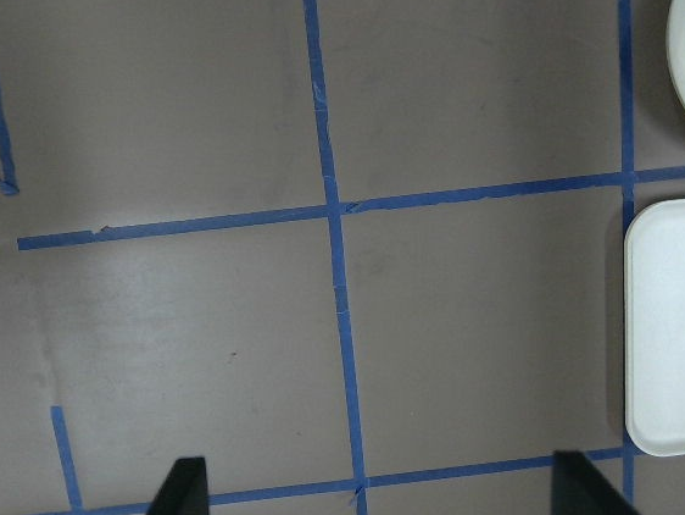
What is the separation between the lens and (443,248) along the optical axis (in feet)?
1.52

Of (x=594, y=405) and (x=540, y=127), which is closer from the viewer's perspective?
(x=540, y=127)

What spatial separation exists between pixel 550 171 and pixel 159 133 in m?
0.31

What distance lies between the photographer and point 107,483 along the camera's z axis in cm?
48.2

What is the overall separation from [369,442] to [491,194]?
0.23 m

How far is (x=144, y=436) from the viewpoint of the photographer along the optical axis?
0.48 m

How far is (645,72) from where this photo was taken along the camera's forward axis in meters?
0.45

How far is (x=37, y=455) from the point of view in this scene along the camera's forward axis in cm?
47.4

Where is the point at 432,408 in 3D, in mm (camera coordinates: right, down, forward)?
(77, 129, 486)

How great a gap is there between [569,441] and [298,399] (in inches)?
9.49

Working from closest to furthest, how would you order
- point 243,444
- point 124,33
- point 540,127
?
1. point 124,33
2. point 540,127
3. point 243,444

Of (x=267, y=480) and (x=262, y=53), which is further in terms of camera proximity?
(x=267, y=480)

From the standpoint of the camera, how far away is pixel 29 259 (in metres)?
0.45

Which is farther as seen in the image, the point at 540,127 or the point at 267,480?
the point at 267,480

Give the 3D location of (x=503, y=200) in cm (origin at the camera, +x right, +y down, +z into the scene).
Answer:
(13.0, -4.6, 45.8)

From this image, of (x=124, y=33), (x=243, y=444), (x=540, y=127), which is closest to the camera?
(x=124, y=33)

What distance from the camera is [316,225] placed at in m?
0.45

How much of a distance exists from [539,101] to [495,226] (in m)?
0.10

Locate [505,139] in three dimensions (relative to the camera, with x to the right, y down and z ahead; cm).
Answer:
(12.8, -9.3, 45.0)

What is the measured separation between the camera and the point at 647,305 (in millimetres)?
478

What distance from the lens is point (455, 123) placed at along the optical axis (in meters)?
0.45

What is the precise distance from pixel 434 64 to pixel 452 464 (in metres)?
0.34

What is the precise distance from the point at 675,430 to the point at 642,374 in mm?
63
